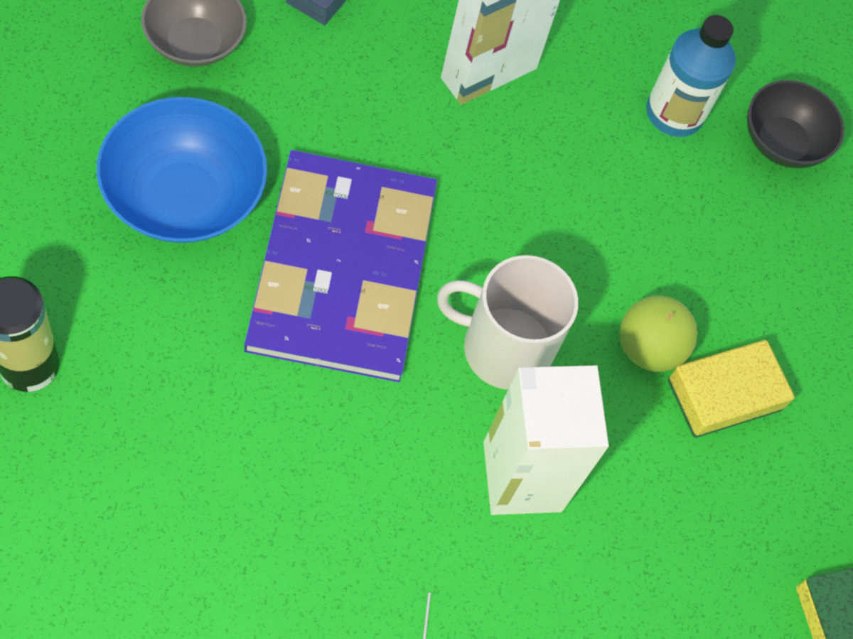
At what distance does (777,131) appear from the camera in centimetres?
147.7

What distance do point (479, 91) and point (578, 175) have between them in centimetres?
13.5

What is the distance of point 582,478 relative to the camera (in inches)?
46.62

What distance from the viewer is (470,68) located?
138.7 cm

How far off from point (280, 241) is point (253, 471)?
22.6 centimetres

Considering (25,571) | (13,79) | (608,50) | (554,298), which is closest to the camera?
(25,571)

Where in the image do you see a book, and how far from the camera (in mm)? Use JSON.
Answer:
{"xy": [342, 267], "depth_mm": 1329}

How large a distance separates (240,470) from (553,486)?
280 millimetres

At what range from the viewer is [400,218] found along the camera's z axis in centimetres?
136.0

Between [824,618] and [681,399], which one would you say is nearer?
[824,618]

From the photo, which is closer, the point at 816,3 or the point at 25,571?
the point at 25,571

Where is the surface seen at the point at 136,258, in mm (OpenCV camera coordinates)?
(-275, -58, 1325)

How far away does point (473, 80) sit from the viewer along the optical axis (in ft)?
4.64

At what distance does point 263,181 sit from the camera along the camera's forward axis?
1322 mm

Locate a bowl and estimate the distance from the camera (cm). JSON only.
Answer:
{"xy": [194, 29], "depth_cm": 143.9}

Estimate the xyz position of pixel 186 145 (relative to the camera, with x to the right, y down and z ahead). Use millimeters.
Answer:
(-236, -172, 1372)

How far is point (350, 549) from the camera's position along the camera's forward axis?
1.23 metres

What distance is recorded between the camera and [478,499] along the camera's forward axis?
126.5cm

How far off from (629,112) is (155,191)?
49.9 cm
